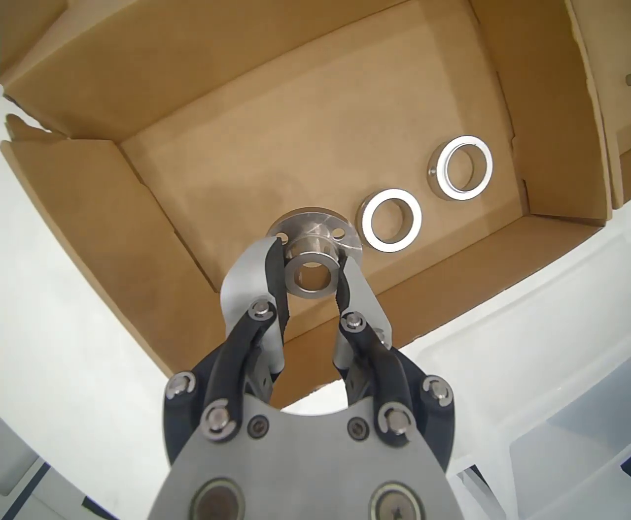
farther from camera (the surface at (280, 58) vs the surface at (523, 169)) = surface at (523, 169)
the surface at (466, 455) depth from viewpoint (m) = 0.297
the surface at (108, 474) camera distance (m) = 0.233
